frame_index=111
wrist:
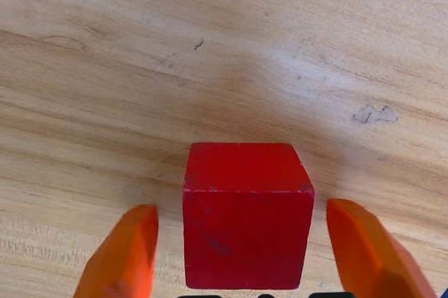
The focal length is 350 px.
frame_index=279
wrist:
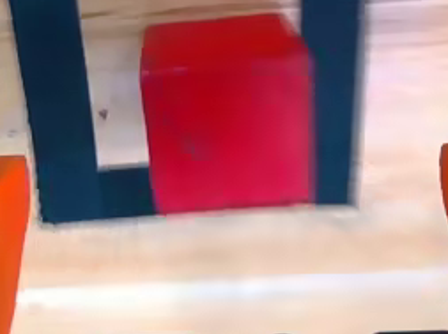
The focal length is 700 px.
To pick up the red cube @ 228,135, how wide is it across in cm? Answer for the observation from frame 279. 3.9 cm.
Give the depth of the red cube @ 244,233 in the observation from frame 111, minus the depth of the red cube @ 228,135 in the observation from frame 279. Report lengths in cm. -6.1 cm.
